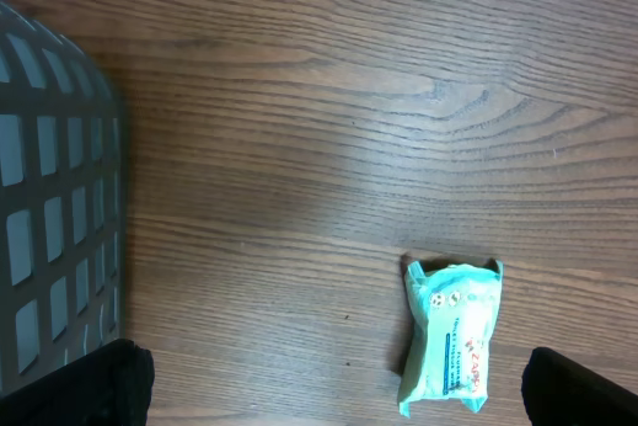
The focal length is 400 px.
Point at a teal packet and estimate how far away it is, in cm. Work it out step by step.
Pixel: (452, 293)
Opposite edges: (447, 397), (454, 265)
Size in pixels = √((454 − 447)² + (397 − 265)²) = 132 px
Real size ≈ 10.1 cm
Depth = focal length × real size ÷ size in pixels = 400 × 10.1 ÷ 132 = 30.6 cm
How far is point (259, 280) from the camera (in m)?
0.304
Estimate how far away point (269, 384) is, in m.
0.328
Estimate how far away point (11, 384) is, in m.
0.144
